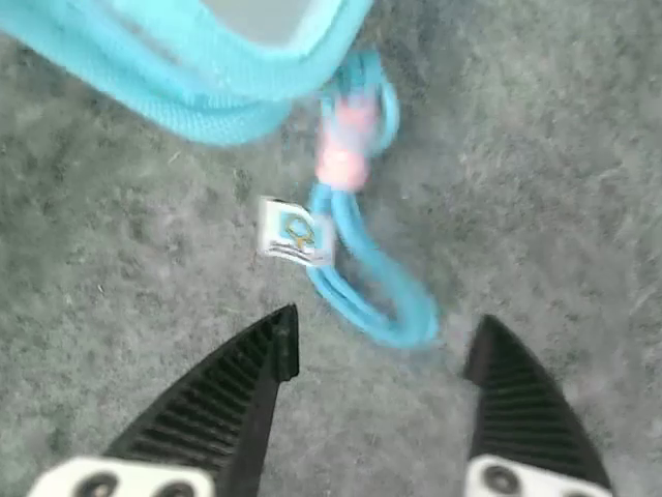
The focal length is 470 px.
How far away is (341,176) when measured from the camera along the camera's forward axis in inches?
7.25

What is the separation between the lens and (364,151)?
0.184 m

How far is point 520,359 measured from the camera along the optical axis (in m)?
0.111

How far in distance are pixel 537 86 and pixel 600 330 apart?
111 millimetres

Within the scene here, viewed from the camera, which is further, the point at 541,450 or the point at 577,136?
the point at 577,136

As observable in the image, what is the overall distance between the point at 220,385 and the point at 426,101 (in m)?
0.139

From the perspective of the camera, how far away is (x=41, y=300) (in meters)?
0.200

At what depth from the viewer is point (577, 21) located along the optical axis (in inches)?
7.24

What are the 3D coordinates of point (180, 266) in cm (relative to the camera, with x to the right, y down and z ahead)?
(-6.8, 0.8, 19.9)

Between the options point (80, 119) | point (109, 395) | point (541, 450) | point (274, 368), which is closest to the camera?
point (541, 450)

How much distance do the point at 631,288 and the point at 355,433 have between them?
0.141 m

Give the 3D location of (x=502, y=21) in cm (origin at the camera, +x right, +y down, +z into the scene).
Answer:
(6.3, -8.9, 18.3)

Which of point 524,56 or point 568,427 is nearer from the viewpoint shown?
point 568,427

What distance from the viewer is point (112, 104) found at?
0.601 ft

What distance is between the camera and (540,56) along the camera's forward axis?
0.610 ft

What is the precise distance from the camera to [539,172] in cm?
19.5

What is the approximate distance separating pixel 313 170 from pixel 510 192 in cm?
8.3

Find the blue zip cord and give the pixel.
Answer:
(350, 211)
